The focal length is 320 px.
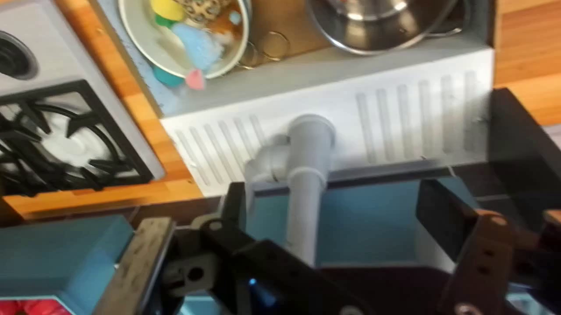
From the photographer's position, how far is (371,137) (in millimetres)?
327

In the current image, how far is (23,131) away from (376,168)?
0.382 meters

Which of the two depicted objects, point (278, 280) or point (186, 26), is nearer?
point (278, 280)

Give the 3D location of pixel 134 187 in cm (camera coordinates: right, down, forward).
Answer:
(-19.2, 4.0, 42.7)

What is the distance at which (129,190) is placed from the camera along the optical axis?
43.1cm

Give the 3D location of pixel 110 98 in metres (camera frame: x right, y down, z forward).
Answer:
(-0.172, -0.060, 0.327)

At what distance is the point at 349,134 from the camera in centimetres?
32.9

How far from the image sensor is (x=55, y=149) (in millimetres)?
369

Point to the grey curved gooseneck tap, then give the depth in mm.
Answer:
[309,181], 269 mm

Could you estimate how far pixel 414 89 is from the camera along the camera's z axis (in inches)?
11.39

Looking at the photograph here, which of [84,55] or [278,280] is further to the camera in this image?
[84,55]

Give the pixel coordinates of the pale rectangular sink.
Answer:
(351, 94)

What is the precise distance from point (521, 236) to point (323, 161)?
191 mm

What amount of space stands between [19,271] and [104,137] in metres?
0.190

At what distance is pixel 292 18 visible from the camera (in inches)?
14.08

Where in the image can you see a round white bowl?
[138, 26]

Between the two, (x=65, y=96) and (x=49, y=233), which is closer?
(x=65, y=96)

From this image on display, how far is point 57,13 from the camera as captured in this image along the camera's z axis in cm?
27.7

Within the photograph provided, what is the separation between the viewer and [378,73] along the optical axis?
0.292 m

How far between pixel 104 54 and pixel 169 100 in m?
0.079
